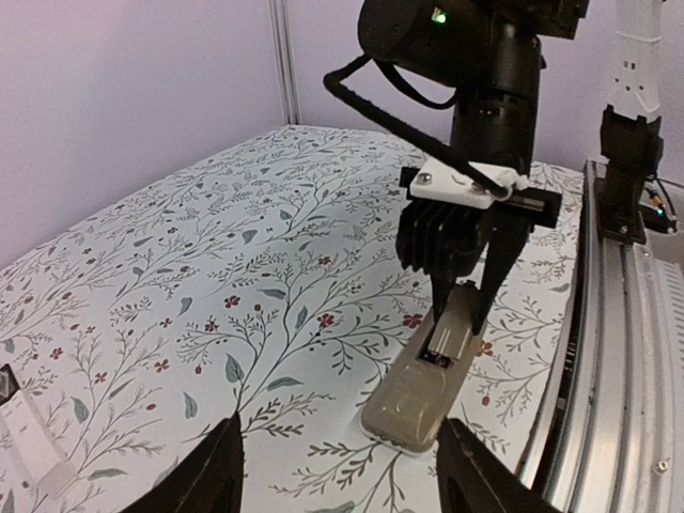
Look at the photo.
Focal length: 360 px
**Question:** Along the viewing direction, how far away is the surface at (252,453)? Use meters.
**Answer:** 0.206m

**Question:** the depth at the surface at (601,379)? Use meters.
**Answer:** 0.217m

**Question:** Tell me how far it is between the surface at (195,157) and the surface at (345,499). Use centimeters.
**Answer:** 72.7cm

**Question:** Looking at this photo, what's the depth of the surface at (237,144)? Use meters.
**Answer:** 0.788m

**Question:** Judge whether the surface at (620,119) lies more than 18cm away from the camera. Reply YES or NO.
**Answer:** YES

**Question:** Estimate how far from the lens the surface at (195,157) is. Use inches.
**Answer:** 28.8in

